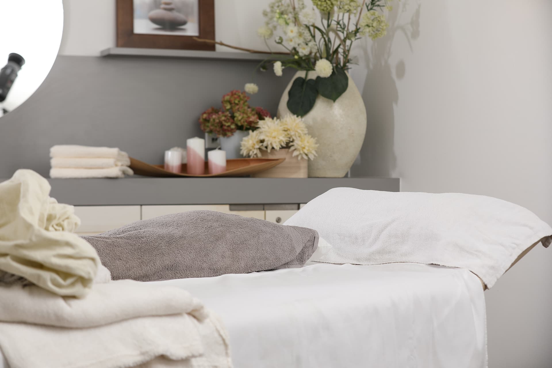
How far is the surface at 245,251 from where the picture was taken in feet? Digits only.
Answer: 6.5
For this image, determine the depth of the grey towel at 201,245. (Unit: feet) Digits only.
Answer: 6.4
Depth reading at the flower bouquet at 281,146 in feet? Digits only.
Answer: 9.9
